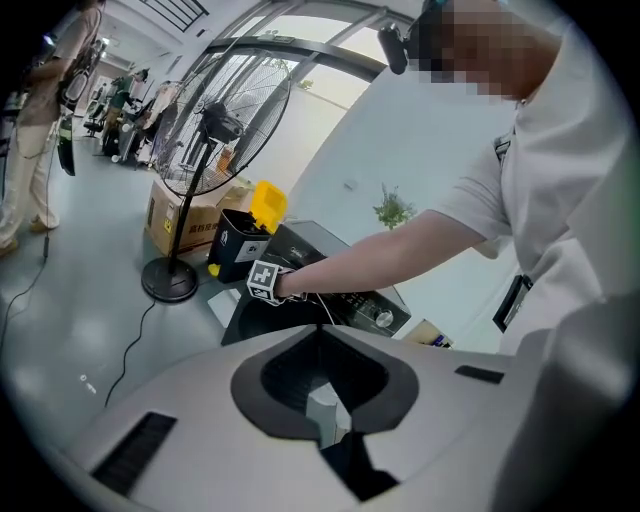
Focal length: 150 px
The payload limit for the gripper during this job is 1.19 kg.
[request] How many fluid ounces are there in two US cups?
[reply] Two US cups contain 16 US fluid ounces.
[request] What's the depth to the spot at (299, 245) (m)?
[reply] 0.484
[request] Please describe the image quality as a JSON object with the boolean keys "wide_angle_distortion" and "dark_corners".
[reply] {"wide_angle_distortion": true, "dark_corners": true}
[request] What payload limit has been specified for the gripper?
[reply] 1.19 kg
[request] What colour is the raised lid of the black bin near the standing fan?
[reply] Yellow
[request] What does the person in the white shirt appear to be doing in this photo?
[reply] Reaching toward a dark, box-shaped appliance
